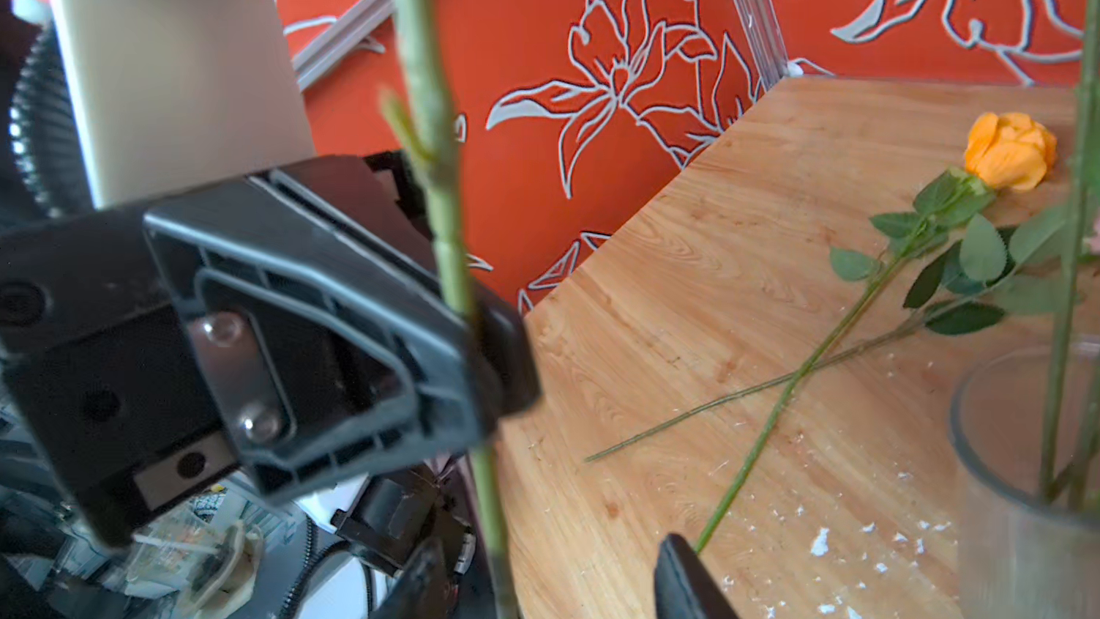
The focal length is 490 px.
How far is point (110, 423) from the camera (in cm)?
10.3
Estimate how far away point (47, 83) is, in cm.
14.0
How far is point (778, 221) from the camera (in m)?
0.59
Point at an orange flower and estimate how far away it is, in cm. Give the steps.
Position in the image: (1011, 155)
Opposite edges: (1010, 113), (1010, 188)
Apparent size = 188 − 113 = 75 px
Physical size ≈ 6.5 cm
Distance from the camera = focal length × physical size / apparent size = 490 × 6.5 / 75 = 42.5 cm
